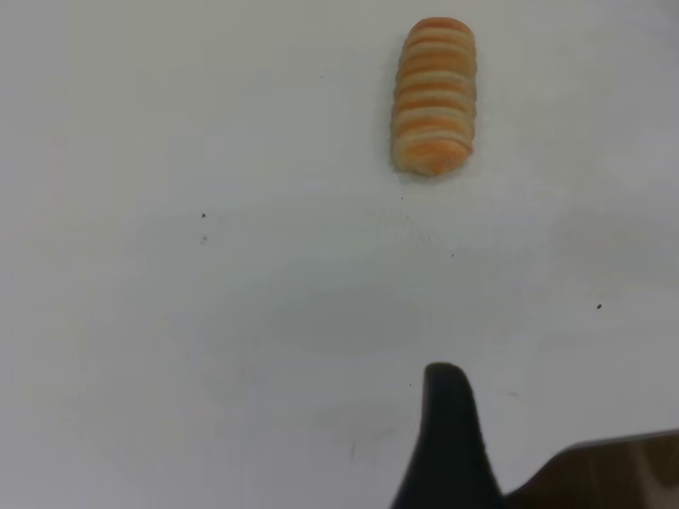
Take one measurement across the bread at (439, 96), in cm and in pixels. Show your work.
Actual span ~ 6.5 cm
Edge pixels: (394, 96), (476, 97)
Span in pixels = sqrt((476 - 394)**2 + (97 - 96)**2) = 82 px
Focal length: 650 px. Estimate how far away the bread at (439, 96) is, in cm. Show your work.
Depth = focal length * actual span / span in pixels = 650 * 6.5 / 82 = 51.5 cm
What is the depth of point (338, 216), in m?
0.50
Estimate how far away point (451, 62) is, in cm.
51.9
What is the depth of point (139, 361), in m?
0.45
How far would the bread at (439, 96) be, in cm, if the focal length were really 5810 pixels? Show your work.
Depth = focal length * actual span / span in pixels = 5810 * 6.5 / 82 = 460.5 cm
